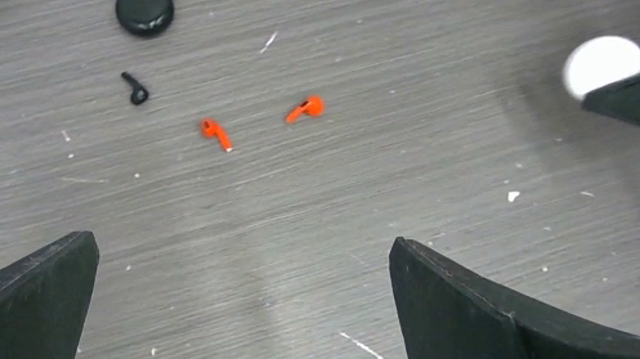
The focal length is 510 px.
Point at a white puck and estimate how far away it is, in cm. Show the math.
Location: (602, 62)
Endpoints: (589, 40), (610, 83)
Size in pixels = sqrt((610 - 589)^2 + (83 - 40)^2) = 48 px
Physical size: about 3.6 cm
Distance = focal length * physical size / size in pixels = 510 * 3.6 / 48 = 38.2 cm
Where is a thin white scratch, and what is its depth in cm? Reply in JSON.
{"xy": [347, 336], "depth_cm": 38.3}
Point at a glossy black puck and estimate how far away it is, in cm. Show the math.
Location: (143, 8)
Endpoints: (116, 8), (173, 8)
Size in pixels = 173 - 116 = 57 px
Physical size: about 4.6 cm
Distance = focal length * physical size / size in pixels = 510 * 4.6 / 57 = 41.2 cm
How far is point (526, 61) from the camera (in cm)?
44.2
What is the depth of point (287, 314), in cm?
38.5
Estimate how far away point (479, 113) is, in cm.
42.9
